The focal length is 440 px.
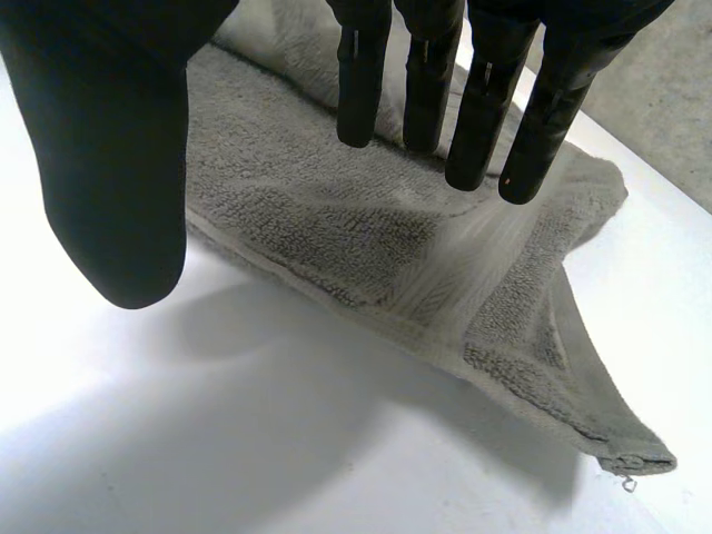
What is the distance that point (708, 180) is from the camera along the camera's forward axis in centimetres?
55.9

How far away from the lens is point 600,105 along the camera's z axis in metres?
0.624

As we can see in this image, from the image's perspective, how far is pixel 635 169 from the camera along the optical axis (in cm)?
54.9

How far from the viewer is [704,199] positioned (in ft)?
1.848

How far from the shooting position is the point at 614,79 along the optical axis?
0.605m

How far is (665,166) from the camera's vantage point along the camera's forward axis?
585mm

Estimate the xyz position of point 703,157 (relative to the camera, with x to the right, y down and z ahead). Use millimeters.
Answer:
(451, -136, 557)

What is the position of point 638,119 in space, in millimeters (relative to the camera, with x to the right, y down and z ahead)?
(393, -198, 597)

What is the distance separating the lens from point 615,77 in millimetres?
603

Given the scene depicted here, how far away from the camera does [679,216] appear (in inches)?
19.43

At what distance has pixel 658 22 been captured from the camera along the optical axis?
1.830 ft
